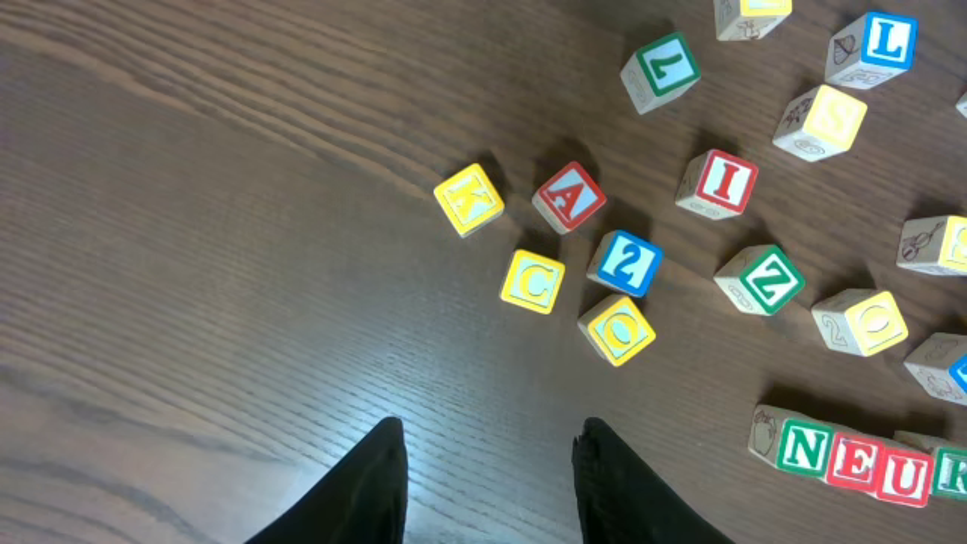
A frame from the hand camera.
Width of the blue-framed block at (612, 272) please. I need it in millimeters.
Approximately 30 mm.
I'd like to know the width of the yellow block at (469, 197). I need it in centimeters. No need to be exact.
Around 3 cm, I'd say.
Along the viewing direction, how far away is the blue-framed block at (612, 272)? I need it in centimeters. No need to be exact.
That's 27 cm.
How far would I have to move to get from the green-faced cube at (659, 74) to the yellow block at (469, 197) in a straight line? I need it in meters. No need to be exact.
0.13 m or so.
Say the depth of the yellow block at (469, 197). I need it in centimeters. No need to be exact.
It's about 27 cm away.
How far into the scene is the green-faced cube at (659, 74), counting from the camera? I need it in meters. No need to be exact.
It's roughly 0.28 m from the lens.
